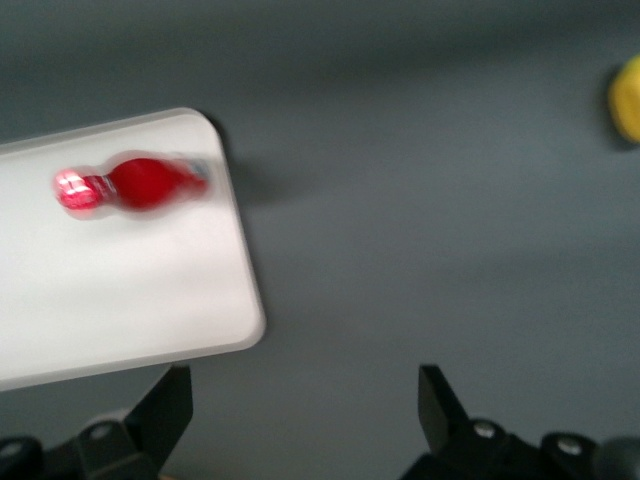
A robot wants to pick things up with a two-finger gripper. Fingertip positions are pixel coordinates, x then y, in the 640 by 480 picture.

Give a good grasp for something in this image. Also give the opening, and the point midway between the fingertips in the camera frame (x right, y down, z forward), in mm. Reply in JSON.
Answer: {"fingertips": [[97, 237], [123, 141]], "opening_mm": 68, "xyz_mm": [-142, -33, 254]}

